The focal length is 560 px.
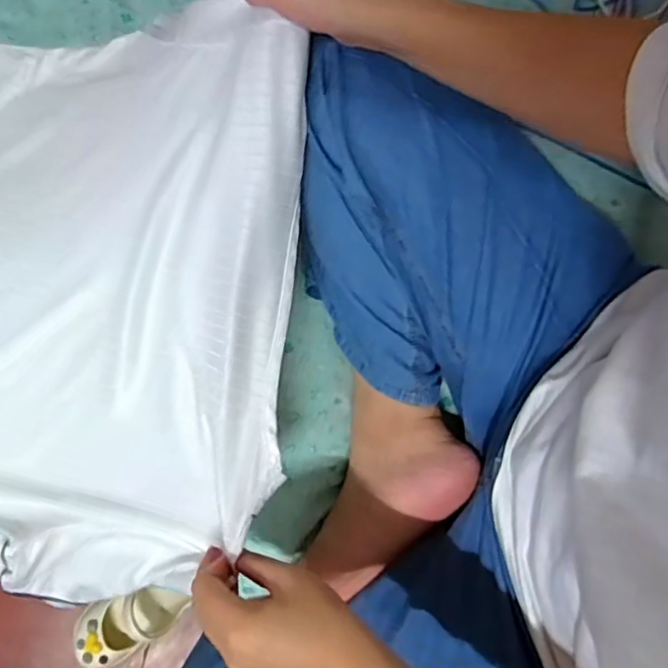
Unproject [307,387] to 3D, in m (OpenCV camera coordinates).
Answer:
(-0.029, 0.048, 0.540)

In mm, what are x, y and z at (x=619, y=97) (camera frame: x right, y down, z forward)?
(180, -156, 386)

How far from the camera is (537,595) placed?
429 millimetres

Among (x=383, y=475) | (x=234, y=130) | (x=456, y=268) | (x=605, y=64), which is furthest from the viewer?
(x=383, y=475)

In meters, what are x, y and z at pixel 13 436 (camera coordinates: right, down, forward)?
(-0.287, 0.091, 0.471)

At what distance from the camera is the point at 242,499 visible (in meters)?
0.430

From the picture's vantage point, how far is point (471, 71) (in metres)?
0.401

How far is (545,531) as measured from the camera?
1.344 feet

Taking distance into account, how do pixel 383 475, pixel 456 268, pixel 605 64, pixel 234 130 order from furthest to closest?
pixel 383 475 → pixel 456 268 → pixel 234 130 → pixel 605 64

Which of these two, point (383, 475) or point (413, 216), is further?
point (383, 475)

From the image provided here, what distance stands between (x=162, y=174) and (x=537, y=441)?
35.2cm

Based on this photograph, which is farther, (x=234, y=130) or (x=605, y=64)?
(x=234, y=130)

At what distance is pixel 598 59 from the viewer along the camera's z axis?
1.232 feet

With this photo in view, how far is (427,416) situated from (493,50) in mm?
302

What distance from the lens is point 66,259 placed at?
1.552 ft

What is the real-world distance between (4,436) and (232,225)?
28.1 centimetres

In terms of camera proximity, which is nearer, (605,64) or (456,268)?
(605,64)

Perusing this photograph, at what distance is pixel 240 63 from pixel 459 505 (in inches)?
15.99

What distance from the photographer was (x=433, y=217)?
1.497 ft

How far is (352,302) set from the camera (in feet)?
1.659

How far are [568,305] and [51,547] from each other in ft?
1.556

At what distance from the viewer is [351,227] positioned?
0.477 meters

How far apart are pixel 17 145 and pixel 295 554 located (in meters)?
0.473
